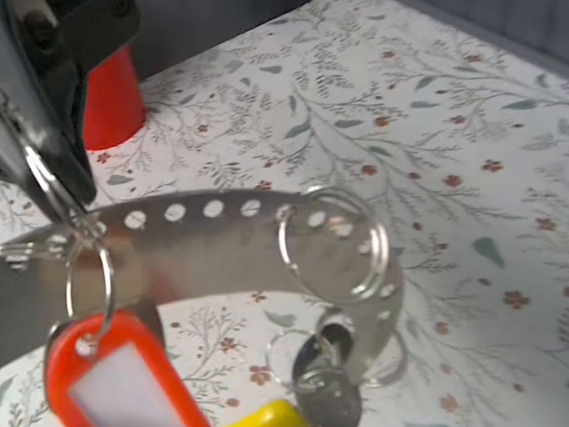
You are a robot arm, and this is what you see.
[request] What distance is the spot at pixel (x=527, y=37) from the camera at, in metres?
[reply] approximately 0.717m
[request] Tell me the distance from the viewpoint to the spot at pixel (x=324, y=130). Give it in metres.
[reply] approximately 0.630m
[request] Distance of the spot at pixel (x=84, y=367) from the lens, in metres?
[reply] approximately 0.102m
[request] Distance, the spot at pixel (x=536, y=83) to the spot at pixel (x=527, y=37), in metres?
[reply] approximately 0.102m
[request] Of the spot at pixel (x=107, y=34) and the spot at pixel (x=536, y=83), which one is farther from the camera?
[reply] the spot at pixel (x=536, y=83)
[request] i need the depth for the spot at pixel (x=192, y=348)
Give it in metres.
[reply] approximately 0.458m
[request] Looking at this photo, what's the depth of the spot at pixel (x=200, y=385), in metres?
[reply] approximately 0.437m
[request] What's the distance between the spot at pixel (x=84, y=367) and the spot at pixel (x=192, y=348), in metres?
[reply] approximately 0.366m
